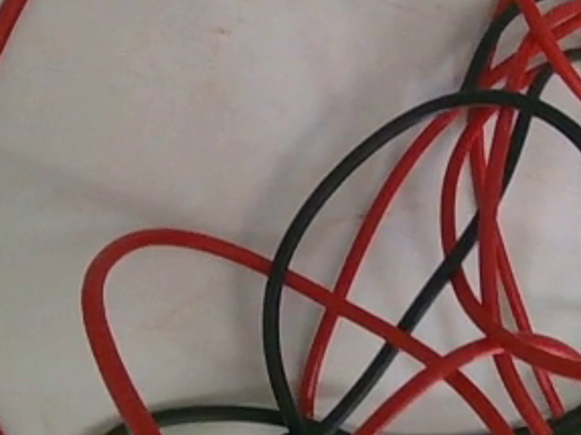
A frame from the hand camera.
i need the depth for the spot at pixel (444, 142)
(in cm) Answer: about 17.8 centimeters
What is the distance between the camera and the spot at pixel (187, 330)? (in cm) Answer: about 15.8 centimeters
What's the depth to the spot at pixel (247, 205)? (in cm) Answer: about 15.9 centimeters
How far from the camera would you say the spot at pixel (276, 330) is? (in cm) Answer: about 15.5 centimeters
